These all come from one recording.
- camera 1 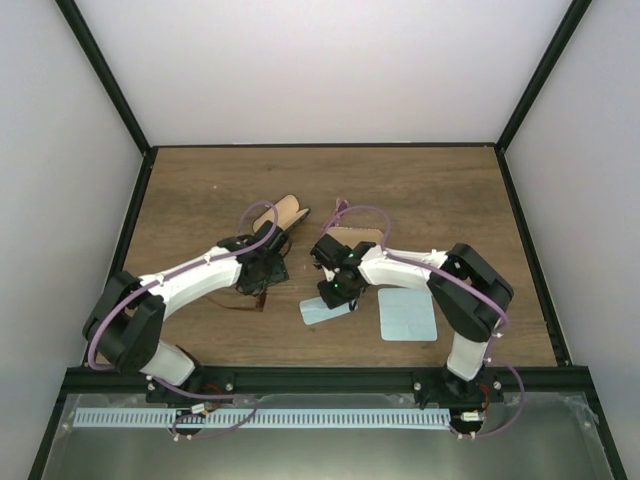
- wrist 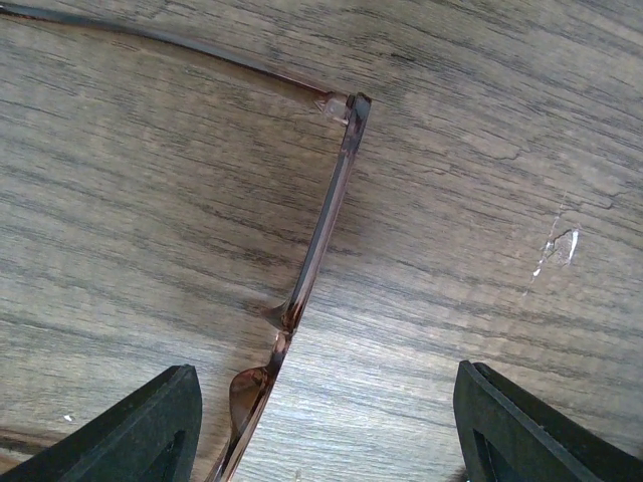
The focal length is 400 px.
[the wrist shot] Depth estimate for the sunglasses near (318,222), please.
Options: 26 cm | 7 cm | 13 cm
13 cm

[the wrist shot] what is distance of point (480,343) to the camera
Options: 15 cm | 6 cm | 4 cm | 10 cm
15 cm

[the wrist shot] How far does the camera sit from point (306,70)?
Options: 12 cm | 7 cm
12 cm

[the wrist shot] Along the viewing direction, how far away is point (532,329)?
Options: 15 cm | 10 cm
15 cm

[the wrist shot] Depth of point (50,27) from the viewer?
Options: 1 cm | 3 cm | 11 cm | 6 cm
11 cm

